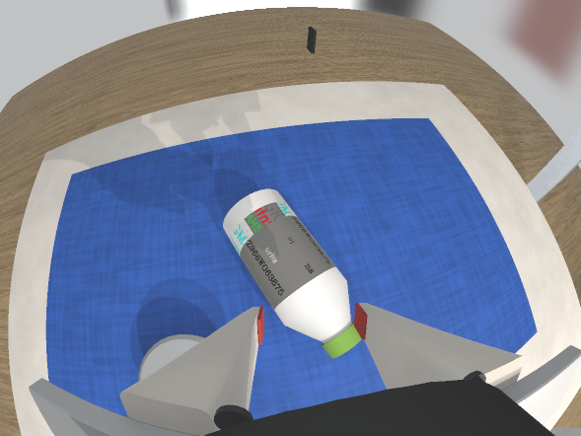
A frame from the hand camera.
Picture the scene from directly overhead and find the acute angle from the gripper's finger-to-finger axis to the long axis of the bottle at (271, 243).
57 deg.
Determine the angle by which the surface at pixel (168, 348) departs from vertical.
90 deg.
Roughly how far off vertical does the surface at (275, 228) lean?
87 deg.
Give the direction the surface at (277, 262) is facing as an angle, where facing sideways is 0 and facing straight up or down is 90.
68 deg.
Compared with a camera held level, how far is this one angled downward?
61 deg.
